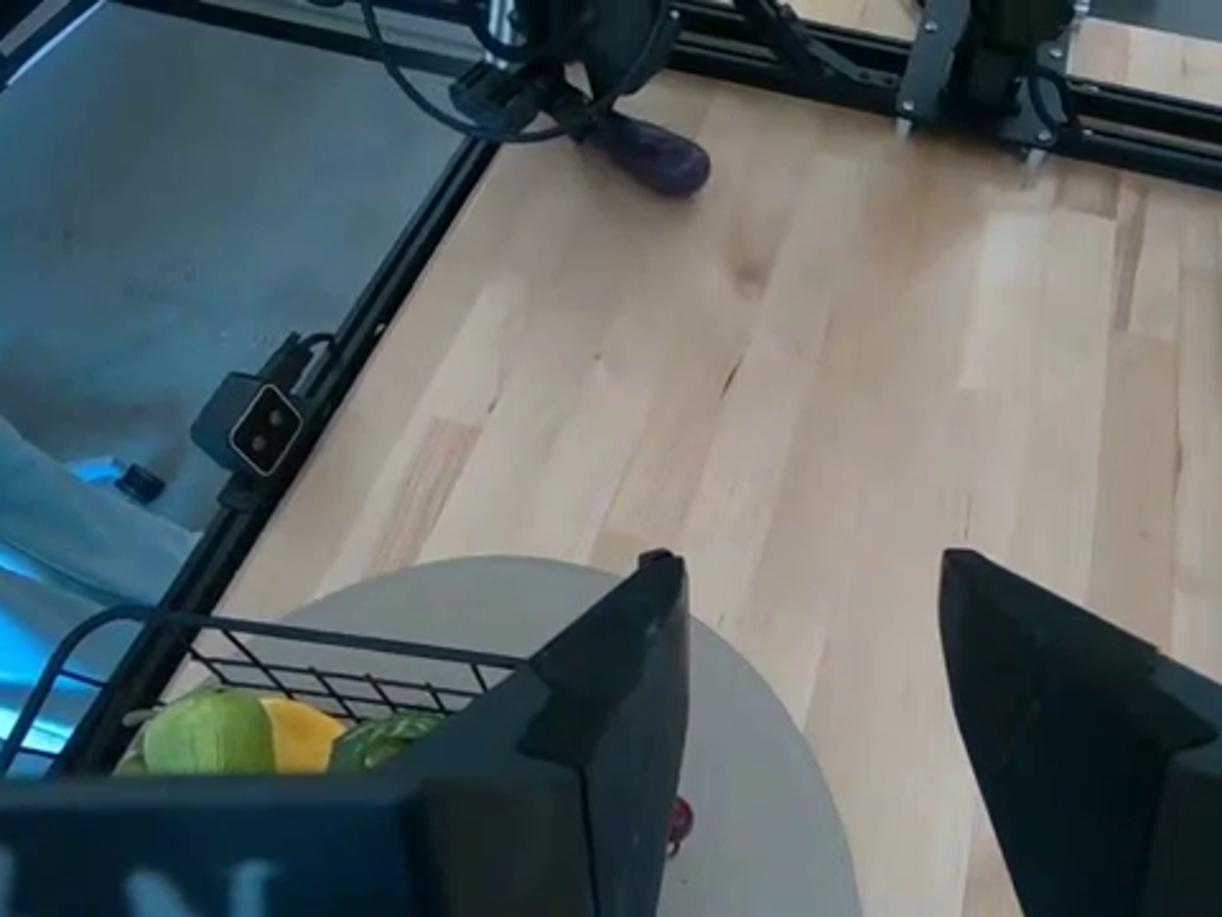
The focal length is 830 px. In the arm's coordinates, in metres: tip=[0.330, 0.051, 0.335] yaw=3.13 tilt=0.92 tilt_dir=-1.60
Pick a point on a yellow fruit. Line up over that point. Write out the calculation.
Yellow fruit: at (309, 729)
Spot straight below the gripper: (727, 866)
Offset right in the picture ≈ -0.185 m
Offset up in the picture ≈ 0.045 m
Picture right, in the arm's axes = (cos(yaw), sin(yaw)) = (cos(3.13), sin(3.13)) = (-1.000, 0.012)
Picture up, in the arm's axes = (-sin(yaw), cos(yaw)) = (-0.012, -1.000)
Move = offset right * picture right + offset up * picture up = -0.185 * (-1.000, 0.012) + 0.045 * (-0.012, -1.000) = (0.184, -0.047) m
Goal = tip + move = (0.330, 0.051) + (0.184, -0.047) = (0.514, 0.004) m
Length of the move = sqrt(0.184^2 + (-0.047)^2) = 0.190 m
Already lined up (within 0.02 m)? 0.190 >= 0.02, so no
